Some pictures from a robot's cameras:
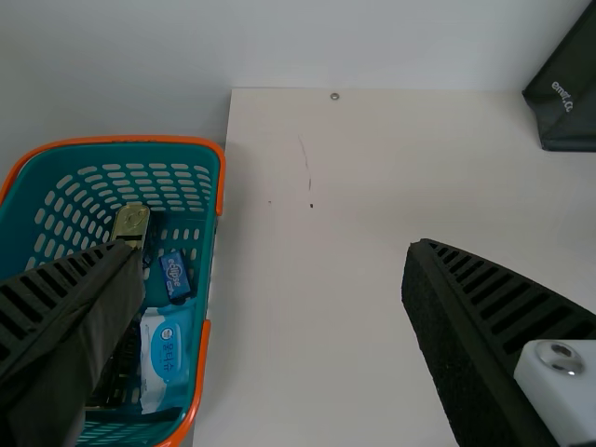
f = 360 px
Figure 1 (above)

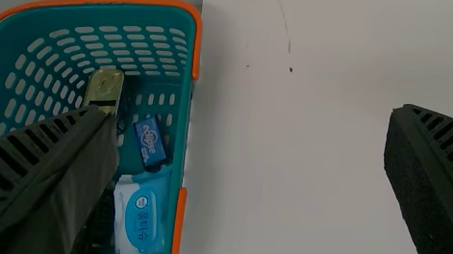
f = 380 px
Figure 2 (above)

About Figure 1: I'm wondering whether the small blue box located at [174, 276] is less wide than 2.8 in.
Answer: yes
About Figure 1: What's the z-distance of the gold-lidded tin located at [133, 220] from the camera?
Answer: 23.1 in
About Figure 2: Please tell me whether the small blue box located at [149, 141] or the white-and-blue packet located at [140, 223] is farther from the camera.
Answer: the small blue box
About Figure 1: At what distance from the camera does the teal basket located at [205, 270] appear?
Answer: 16.0 in
